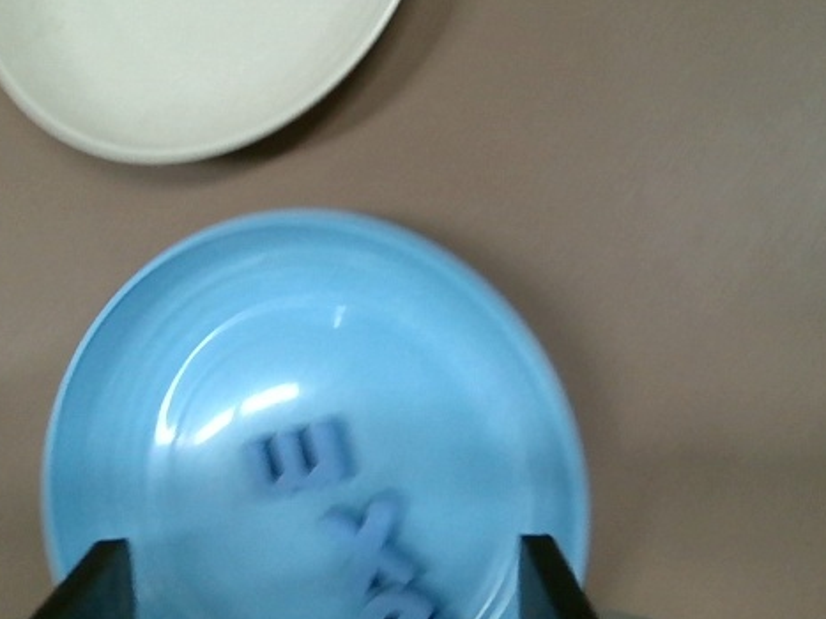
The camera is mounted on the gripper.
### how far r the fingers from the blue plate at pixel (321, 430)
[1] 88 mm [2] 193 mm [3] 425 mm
[1]

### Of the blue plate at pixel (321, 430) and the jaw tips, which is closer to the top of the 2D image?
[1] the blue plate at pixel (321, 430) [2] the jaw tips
[1]

